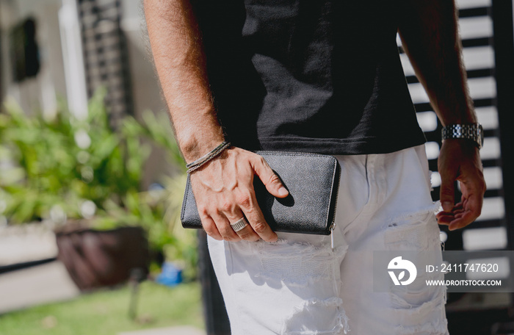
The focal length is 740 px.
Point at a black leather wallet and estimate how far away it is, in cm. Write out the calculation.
Position in the image: (301, 197)
Opposite edges: (181, 211), (338, 186)
Size in pixels = √((338 − 181)² + (211 − 186)²) = 159 px
Physical size ≈ 19.7 cm
Distance = focal length × physical size / size in pixels = 740 × 19.7 / 159 = 91.7 cm
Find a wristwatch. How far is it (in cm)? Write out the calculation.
Position in the image: (465, 132)
Opposite edges: (442, 130), (483, 134)
Size in pixels = √((483 − 442)² + (134 − 130)²) = 41 px
Physical size ≈ 6.4 cm
Distance = focal length × physical size / size in pixels = 740 × 6.4 / 41 = 115.5 cm
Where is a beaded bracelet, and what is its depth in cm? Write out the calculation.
Position in the image: (207, 157)
Opposite edges: (186, 171), (229, 142)
Size in pixels = √((229 − 186)² + (171 − 142)²) = 52 px
Physical size ≈ 6.4 cm
Distance = focal length × physical size / size in pixels = 740 × 6.4 / 52 = 91.1 cm
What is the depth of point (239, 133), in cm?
97.2
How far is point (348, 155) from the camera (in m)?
0.974
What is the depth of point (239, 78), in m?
0.975
